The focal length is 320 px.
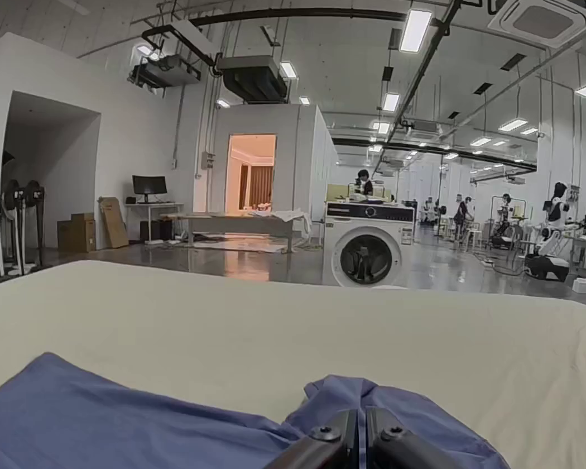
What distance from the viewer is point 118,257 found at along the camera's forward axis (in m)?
4.546

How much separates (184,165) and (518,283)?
262.27 inches

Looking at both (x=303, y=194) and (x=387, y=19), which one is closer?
(x=387, y=19)

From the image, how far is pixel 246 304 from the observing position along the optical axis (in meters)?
0.768

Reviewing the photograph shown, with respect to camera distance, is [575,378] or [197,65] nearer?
[575,378]

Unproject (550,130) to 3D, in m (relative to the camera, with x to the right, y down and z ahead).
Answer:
(5.510, -2.586, 5.227)

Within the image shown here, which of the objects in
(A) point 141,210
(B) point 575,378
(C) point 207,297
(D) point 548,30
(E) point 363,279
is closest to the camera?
(B) point 575,378

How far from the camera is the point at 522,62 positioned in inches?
243.07

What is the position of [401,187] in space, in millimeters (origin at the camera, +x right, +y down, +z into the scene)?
(2671, -1215, 7586)

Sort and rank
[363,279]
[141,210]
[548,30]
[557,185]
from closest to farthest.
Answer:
[363,279], [548,30], [557,185], [141,210]

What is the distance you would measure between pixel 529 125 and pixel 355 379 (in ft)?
29.878

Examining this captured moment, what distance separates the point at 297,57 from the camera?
27.656ft

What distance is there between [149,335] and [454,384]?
540mm

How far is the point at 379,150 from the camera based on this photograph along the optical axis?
776.4 centimetres

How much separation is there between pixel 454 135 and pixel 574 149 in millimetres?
3198

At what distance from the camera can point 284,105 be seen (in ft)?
23.053

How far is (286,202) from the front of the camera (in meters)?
7.167

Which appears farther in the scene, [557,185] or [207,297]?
[557,185]

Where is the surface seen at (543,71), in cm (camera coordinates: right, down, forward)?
(548.9, -413.6, 522.2)

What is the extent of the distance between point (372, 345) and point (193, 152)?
22.603ft

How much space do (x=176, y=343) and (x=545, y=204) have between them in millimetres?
5367

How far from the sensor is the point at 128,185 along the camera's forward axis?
18.988 ft

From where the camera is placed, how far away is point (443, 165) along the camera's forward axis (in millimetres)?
7185
